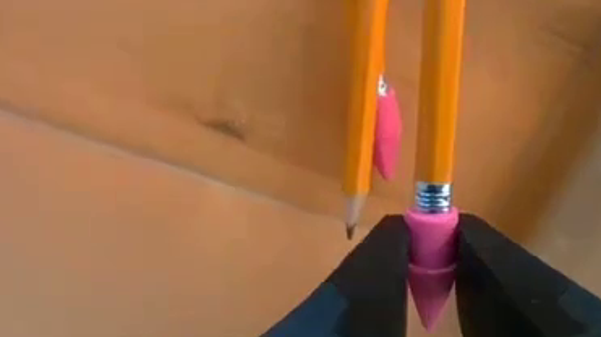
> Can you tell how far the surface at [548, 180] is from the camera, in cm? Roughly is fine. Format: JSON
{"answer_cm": 16}
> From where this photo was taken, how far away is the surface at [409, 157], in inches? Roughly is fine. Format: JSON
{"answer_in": 6}
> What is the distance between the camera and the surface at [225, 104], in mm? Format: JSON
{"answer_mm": 147}
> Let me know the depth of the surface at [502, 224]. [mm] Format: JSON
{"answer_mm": 163}
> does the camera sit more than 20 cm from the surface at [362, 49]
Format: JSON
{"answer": false}
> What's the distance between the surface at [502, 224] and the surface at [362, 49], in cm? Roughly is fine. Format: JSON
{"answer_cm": 8}
